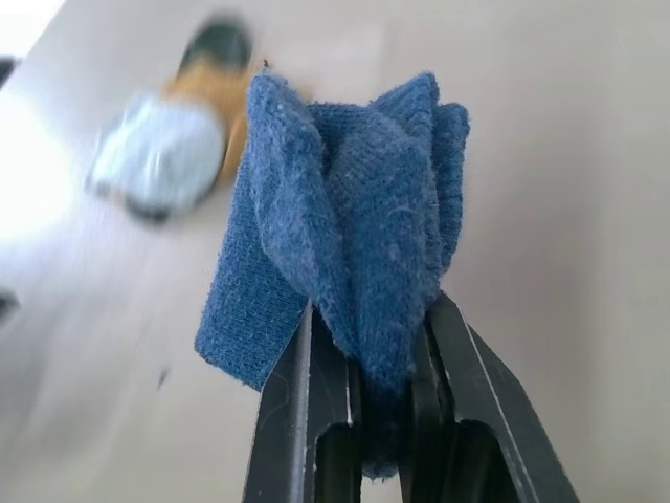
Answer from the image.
the spot at pixel <63, 221> camera distance - 0.34m
the spot at pixel <252, 349> vs the spot at pixel <329, 292> nearer - the spot at pixel <329, 292>
the spot at pixel <259, 264> distance from lens - 0.10m
the spot at pixel <217, 332> distance from viewpoint - 0.11m
the spot at pixel <343, 220> camera range - 0.07m
the spot at pixel <320, 198> distance from lens - 0.07m
